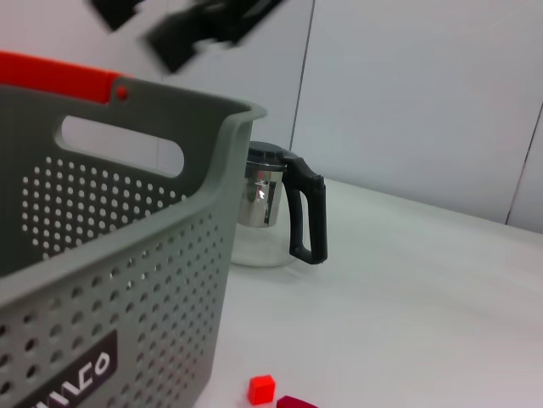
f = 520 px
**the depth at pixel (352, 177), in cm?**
Approximately 95.1 centimeters.

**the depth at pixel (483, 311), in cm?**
Approximately 53.9 centimeters.

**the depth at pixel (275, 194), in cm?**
Approximately 54.5 centimeters.

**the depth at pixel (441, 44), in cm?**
Approximately 83.2 centimeters.

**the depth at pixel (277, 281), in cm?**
Approximately 53.6 centimeters.

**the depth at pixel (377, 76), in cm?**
Approximately 88.4 centimeters.

